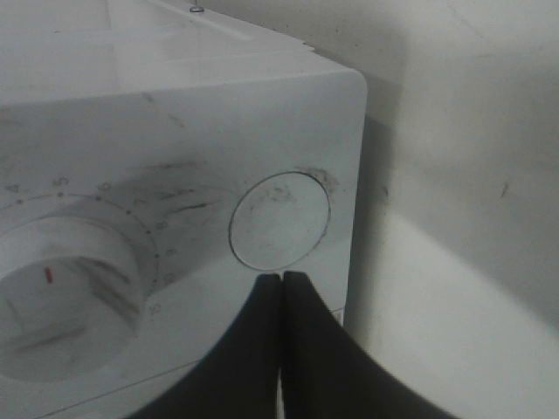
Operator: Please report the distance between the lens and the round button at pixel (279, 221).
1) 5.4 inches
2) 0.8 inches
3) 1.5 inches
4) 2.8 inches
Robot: 1)
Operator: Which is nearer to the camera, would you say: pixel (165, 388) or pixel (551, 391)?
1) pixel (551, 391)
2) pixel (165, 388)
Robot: 1)
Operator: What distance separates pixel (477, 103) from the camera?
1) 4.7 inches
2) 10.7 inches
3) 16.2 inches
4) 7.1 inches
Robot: 1)
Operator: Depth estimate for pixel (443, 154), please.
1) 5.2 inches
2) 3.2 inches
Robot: 1)
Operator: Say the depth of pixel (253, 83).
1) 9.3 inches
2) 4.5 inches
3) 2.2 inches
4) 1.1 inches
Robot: 2)
